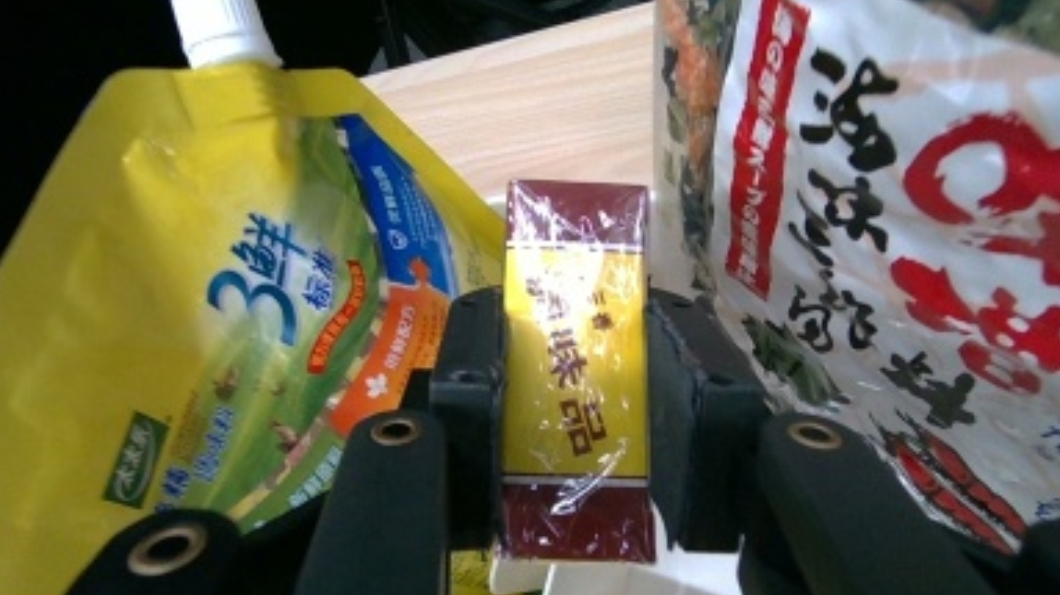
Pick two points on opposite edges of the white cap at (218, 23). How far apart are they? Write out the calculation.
Actual span ≈ 1.9 cm
Endpoints: (182, 33), (257, 14)
Span in pixels = √((257 − 182)² + (33 − 14)²) = 77 px
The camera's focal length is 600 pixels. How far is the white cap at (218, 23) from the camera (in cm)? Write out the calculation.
Depth = focal length × actual span / span in pixels = 600 × 1.9 / 77 = 14.8 cm
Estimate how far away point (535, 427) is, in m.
0.10
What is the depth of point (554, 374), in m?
0.10
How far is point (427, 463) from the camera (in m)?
0.07
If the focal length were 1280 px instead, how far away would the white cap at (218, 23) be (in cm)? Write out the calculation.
Depth = focal length × actual span / span in pixels = 1280 × 1.9 / 77 = 31.6 cm
